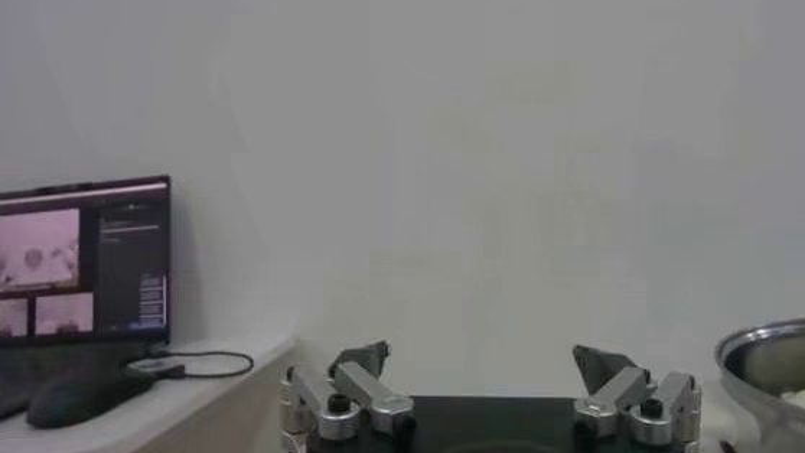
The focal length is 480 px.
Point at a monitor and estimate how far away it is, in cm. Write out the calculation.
Pixel: (84, 232)
Edges: (85, 183), (85, 341)
Size in pixels = 341 - 183 = 158 px
True size ≈ 23.8 cm
Depth = focal length · true size / size in pixels = 480 · 23.8 / 158 = 72.3 cm
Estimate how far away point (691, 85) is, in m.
0.65
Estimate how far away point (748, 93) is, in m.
0.64
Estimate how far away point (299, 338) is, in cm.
72.7
